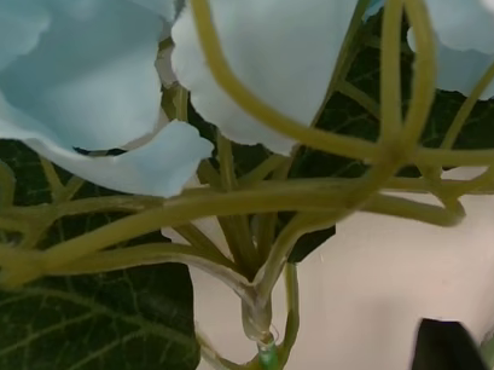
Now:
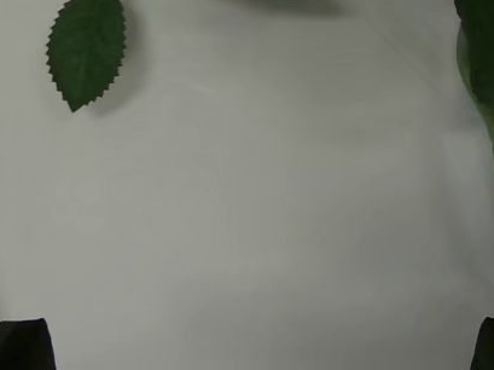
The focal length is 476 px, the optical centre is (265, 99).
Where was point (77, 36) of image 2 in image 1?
out of view
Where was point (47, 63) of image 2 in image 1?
out of view
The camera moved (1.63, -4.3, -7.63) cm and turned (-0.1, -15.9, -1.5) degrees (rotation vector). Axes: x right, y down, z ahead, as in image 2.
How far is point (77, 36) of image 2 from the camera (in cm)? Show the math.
Match in image 1: out of view, so can't triangulate
Depth ≈ 17.5 cm
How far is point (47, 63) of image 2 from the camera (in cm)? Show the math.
Match in image 1: out of view, so can't triangulate
Depth ≈ 18.3 cm
